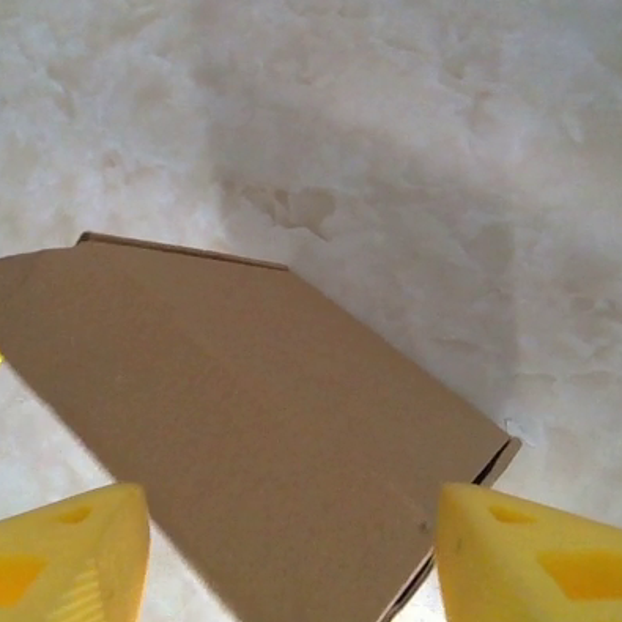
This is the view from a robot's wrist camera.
The distance separating the brown cardboard box at (290,446) from the fingertips is 7 centimetres.
